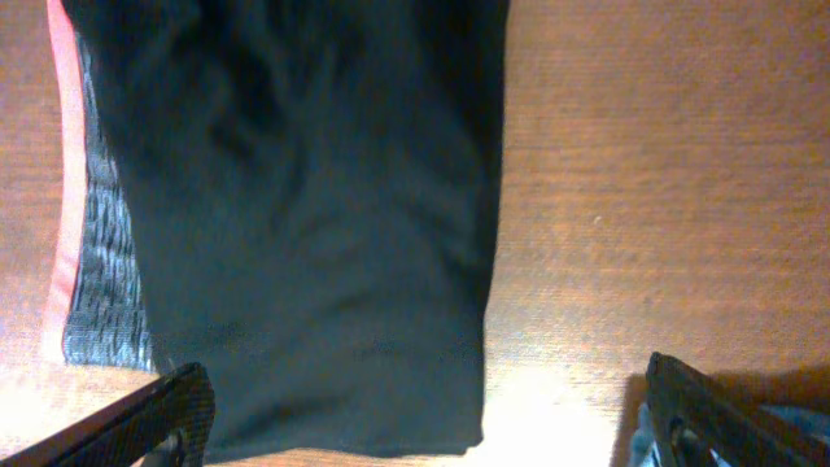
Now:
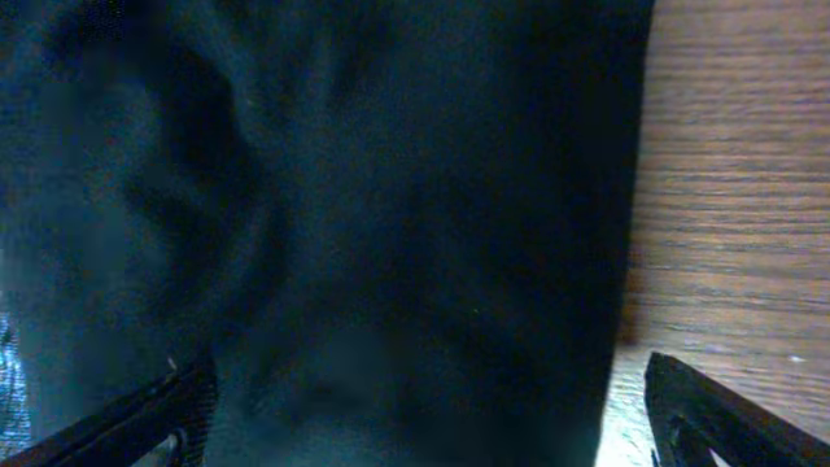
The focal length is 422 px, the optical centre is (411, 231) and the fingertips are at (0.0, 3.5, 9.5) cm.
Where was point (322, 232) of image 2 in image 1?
[326, 161]
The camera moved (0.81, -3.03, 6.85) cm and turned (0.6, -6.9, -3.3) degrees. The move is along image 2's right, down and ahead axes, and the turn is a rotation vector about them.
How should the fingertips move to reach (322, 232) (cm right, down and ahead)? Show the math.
Match in image 1: (326, 161)
Lens distortion: small
With the camera's turn undone = (326, 161) rotated by (-0.6, 6.9, 3.3) degrees = (382, 163)
Shift in y = 163 − 232 = -69 px
Pixels from centre = 163 − 231 = -68 px
Depth = (focal length × move down − pixels from centre × move ahead) / shift = (422 × (-3.03) − (-68) × 6.85) / (-69) = (-1278.66 − (-465.8)) / (-69) = -812.86 / (-69) = 11.8 cm
Right of the camera = (x − centre x) × depth / focal length = (322 − 411) × 11.8 / 422 = -2.5 cm
Down from the camera = (y − centre y) × depth / focal length = (232 − 231) × 11.8 / 422 = 0.0 cm
Offset = (right, down, depth) − fingertips = (-2.5, 0.0, 11.8) − (0.0, 3.5, 9.5) = (-2.5, -3.5, 2.3) cm
Between the fingers? no
